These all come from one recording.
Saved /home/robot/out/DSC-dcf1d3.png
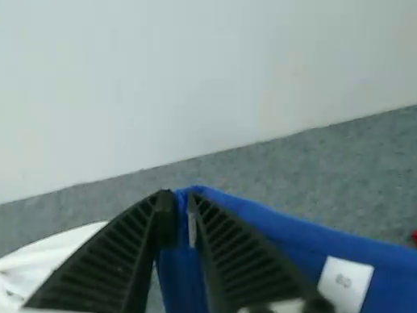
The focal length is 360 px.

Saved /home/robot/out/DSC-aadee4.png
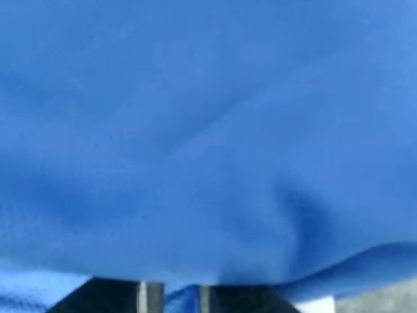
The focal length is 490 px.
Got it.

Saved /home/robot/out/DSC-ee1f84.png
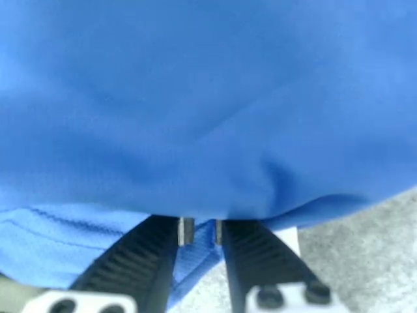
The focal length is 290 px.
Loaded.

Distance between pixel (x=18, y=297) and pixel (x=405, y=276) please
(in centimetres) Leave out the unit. 18.8
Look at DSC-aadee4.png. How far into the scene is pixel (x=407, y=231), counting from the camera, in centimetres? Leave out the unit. 11.2
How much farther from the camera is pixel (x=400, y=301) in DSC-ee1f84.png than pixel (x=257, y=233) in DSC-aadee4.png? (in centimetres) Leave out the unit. 4.9
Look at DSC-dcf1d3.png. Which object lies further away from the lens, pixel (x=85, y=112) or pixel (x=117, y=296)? pixel (x=85, y=112)
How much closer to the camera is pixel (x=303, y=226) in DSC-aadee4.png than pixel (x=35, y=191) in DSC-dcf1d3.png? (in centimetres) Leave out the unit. 47.8
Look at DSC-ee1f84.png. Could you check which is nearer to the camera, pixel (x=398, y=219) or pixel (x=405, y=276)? pixel (x=398, y=219)
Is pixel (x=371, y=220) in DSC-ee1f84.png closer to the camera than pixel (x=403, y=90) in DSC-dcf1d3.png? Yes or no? Yes.
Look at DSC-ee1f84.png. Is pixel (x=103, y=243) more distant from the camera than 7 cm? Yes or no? Yes.
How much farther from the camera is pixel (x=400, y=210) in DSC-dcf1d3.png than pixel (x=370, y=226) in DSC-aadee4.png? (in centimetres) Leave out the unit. 40.2
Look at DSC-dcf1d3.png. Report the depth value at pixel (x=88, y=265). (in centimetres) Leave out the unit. 9.2
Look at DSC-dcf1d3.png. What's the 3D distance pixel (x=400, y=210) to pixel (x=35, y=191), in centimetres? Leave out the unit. 55.1
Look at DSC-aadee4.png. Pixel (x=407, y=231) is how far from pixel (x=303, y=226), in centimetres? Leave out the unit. 2.4
